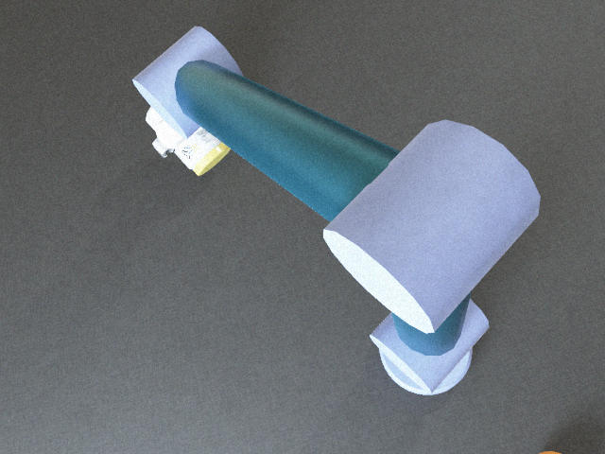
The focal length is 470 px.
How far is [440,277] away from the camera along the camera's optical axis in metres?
0.28

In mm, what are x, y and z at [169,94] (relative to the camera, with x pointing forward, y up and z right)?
(581, 165, -165)

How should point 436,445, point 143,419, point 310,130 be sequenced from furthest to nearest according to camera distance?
point 143,419 > point 436,445 > point 310,130

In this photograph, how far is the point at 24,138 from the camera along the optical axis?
3.501ft

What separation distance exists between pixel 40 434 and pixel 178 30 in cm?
89.1

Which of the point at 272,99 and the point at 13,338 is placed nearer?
the point at 272,99

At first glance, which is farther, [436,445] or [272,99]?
[436,445]

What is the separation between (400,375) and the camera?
67.5 centimetres

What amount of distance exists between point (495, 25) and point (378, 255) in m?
0.86

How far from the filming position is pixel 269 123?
0.43 metres

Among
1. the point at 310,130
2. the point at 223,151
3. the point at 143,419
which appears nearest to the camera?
the point at 310,130

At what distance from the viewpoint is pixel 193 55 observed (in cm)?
59.0

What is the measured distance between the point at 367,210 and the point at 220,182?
2.137ft

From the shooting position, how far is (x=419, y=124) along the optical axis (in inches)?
34.66

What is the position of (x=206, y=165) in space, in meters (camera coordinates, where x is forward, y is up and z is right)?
(0.832, 0.110, -0.171)

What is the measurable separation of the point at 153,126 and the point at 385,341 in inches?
21.94

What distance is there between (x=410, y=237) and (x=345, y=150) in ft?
0.35

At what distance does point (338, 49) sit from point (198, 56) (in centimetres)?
48.2

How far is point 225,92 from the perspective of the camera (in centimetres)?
49.8

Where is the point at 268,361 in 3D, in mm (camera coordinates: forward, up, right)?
(754, -217, -54)

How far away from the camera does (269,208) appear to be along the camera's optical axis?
0.87 meters

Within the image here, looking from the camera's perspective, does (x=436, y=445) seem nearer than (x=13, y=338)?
Yes

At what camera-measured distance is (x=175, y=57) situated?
1.942ft
